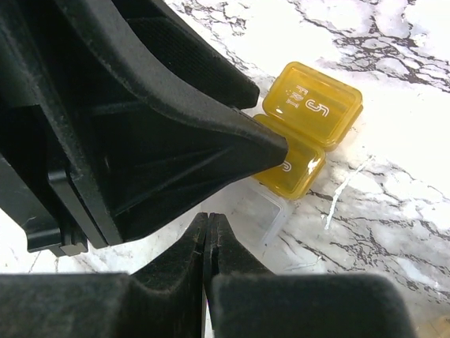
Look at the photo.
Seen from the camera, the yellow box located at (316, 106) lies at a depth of 14.1cm.
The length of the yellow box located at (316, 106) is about 4.1cm.
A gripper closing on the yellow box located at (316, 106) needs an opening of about 2.8cm.
